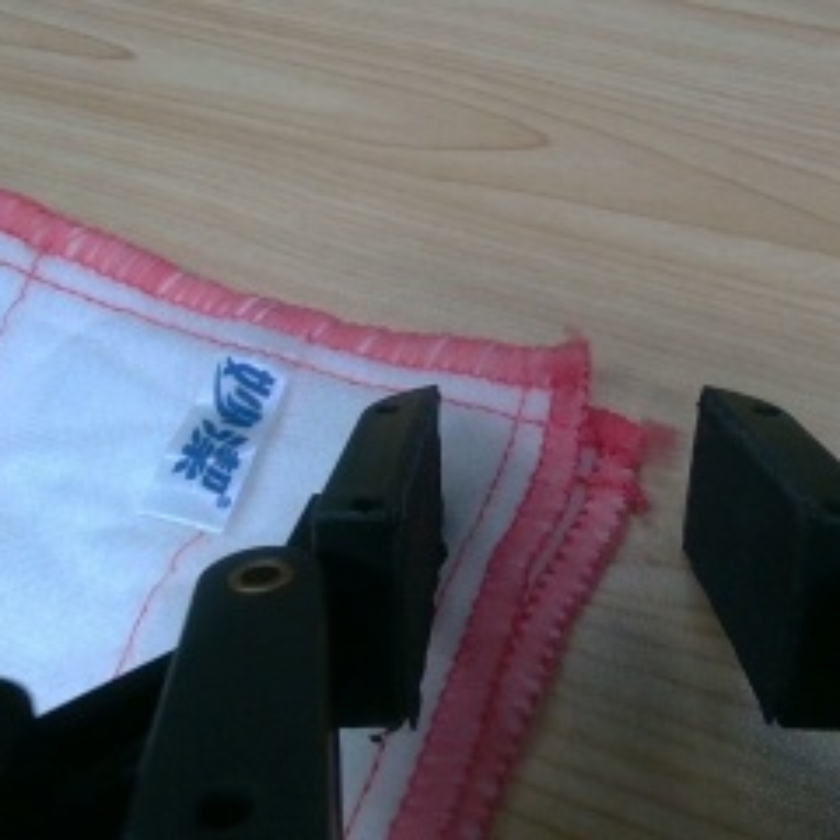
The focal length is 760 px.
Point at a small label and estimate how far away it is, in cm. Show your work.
Location: (218, 442)
Edge pixels: (181, 521), (252, 361)
Size in pixels = sqrt((252 - 181)**2 + (521 - 361)**2) = 175 px
Physical size ~ 2.8 cm
Depth = focal length * physical size / size in pixels = 760 * 2.8 / 175 = 12.2 cm
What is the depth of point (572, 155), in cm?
14.6
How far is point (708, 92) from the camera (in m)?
0.15
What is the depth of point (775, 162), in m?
0.14
